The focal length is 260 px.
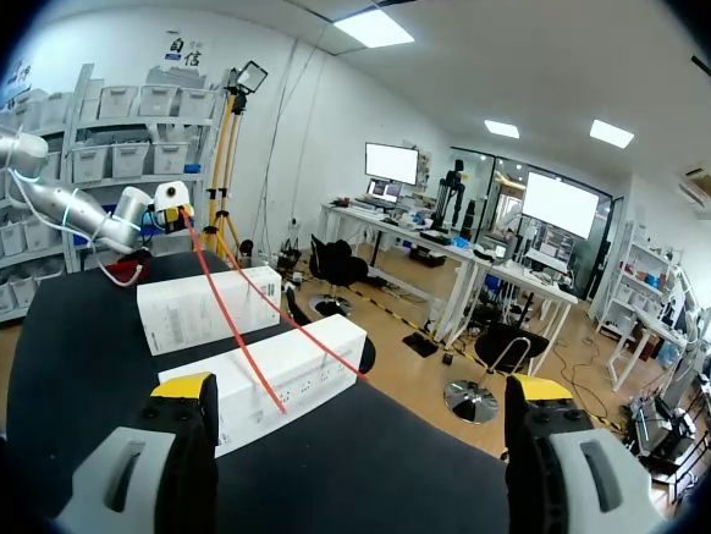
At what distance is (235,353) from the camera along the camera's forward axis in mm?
263

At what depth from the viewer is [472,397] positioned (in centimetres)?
129.3

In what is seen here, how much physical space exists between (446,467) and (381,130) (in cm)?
406.1

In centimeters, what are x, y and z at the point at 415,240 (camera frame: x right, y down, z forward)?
(43.8, -19.5, 183.0)

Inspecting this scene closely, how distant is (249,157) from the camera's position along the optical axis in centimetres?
233.1

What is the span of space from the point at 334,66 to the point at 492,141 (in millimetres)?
3697

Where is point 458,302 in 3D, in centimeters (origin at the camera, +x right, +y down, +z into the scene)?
(76.3, 26.3, 179.0)

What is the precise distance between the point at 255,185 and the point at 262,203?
0.227 meters

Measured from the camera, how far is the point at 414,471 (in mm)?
250

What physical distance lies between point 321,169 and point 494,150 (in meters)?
4.058

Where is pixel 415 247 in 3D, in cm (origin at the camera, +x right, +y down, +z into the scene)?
(97.2, -31.5, 406.4)

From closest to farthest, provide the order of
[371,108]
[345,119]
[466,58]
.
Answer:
[466,58]
[345,119]
[371,108]

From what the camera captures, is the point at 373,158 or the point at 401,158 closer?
the point at 401,158

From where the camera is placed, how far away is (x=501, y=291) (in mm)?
2618

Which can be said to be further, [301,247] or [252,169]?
[301,247]

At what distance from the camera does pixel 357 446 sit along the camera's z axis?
0.928ft

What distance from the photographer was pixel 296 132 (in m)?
2.598

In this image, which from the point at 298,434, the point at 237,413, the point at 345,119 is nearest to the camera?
the point at 237,413

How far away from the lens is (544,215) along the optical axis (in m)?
1.551

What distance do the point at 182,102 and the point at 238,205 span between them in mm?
1325

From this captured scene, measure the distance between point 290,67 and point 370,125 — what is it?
1538 mm

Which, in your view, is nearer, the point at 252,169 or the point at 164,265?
the point at 164,265

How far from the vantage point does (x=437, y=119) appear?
4.260 m
